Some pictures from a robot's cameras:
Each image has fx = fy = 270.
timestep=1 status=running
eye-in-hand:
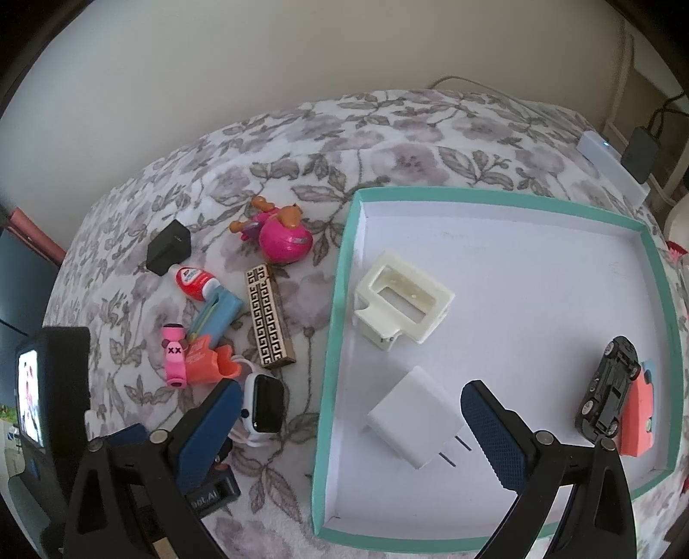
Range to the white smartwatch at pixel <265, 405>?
Around 5.9in.
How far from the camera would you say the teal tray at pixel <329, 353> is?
Around 5.7in.
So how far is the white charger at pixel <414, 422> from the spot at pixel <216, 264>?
Around 8.6in.
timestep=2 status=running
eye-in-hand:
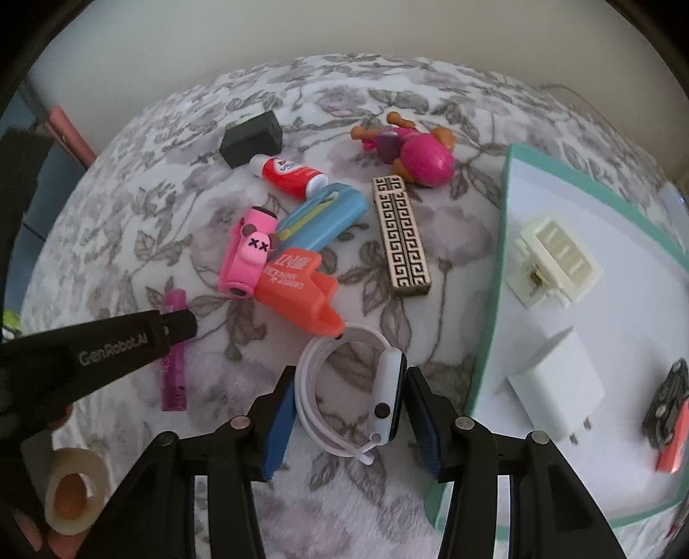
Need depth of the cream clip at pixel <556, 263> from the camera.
Around 4.3in.
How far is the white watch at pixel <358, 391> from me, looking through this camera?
Around 5.1in.
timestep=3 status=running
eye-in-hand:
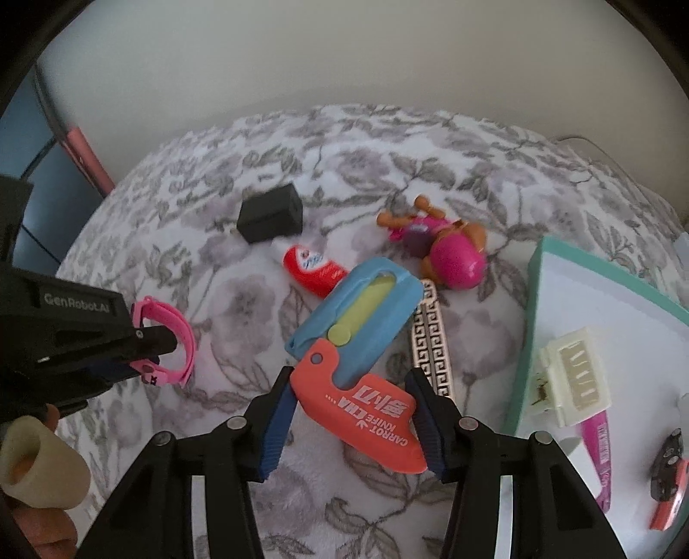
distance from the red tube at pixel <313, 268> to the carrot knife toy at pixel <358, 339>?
Around 3.0in.
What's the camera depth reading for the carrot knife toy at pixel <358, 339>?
Around 4.4in.
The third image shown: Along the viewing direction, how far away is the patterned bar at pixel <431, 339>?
Around 5.6in.
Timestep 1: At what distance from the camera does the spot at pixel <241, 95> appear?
Around 13.2in.
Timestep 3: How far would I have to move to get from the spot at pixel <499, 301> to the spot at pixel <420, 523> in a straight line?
Around 5.9in.
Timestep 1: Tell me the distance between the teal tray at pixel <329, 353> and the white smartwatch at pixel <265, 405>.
Around 2.1in.
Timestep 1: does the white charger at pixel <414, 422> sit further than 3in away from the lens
Yep.
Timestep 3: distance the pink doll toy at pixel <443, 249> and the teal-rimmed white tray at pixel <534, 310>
Around 2.6in.
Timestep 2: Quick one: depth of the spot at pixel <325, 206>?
Around 5.8in.
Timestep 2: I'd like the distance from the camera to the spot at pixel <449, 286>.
Around 5.6in.
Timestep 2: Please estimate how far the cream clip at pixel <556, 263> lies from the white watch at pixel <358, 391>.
Around 5.0in.
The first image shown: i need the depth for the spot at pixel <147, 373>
Around 7.9in.
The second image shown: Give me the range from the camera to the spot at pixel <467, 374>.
Around 4.9in.
